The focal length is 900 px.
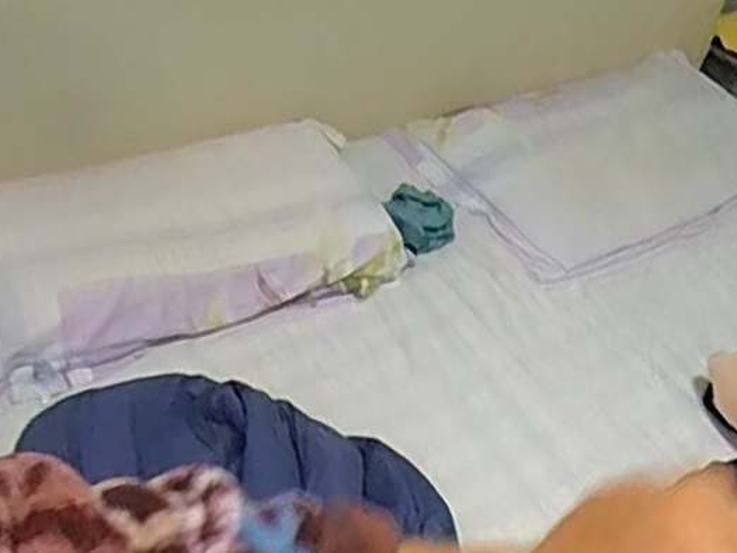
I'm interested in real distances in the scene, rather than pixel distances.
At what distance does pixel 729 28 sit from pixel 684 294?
113.7 cm

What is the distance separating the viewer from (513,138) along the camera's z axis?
172.1cm

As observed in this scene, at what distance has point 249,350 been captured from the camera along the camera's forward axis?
1404 millimetres

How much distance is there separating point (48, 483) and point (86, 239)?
3.585 ft

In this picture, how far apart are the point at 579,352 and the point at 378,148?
0.560 metres

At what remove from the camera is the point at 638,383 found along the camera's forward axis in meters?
1.360

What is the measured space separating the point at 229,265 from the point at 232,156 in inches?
8.95

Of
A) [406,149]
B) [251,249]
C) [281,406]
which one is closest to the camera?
[281,406]

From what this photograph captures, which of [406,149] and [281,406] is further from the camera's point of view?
[406,149]

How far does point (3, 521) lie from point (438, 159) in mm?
1476

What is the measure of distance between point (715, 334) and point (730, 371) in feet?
0.509

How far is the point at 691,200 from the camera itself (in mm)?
1717

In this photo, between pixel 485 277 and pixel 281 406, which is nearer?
pixel 281 406

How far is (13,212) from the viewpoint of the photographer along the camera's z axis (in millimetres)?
1399

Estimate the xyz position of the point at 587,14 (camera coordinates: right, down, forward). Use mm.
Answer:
(493, -590, 2028)

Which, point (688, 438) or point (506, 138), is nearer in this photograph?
point (688, 438)

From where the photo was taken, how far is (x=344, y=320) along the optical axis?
143.3 cm

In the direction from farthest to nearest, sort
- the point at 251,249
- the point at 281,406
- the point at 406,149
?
the point at 406,149
the point at 251,249
the point at 281,406

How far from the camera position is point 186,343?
1.373 m

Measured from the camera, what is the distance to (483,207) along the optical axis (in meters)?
1.675

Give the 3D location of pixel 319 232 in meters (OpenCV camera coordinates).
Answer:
(-0.078, -0.070, 1.429)

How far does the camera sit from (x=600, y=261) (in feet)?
5.182

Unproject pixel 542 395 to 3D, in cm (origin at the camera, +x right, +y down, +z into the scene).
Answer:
(26.2, 17.9, 135.7)
